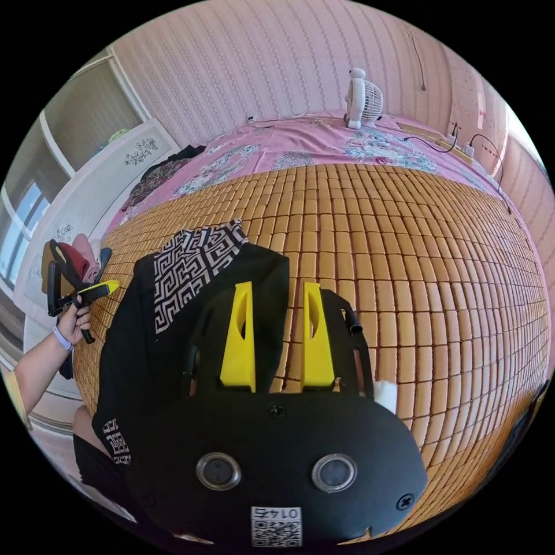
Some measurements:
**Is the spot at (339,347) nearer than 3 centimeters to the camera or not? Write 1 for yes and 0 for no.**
0

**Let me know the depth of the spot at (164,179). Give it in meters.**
0.635 meters

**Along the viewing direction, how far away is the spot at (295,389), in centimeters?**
14.0 centimeters

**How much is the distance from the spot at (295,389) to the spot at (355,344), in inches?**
4.1 inches

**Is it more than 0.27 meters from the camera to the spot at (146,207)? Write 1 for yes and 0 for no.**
1

